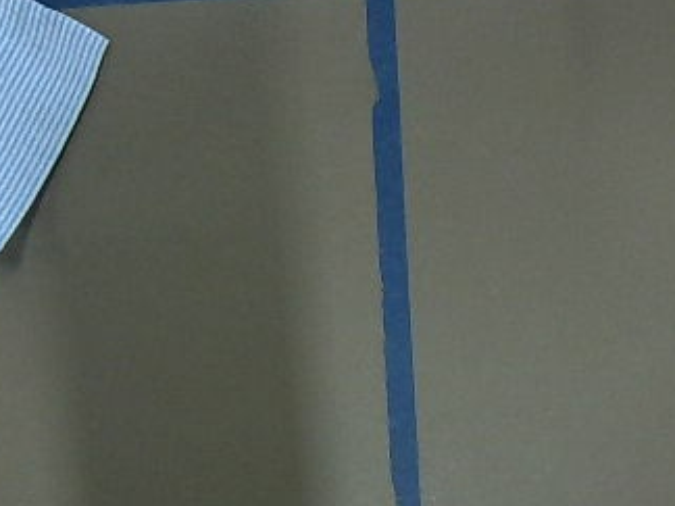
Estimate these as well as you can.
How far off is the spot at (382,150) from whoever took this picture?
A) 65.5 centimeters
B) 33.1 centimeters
B) 33.1 centimeters
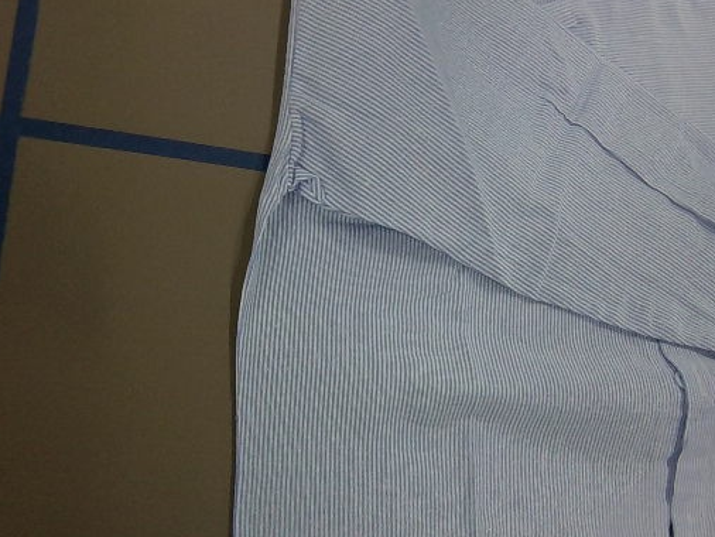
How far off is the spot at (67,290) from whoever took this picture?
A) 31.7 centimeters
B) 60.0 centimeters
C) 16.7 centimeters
A) 31.7 centimeters
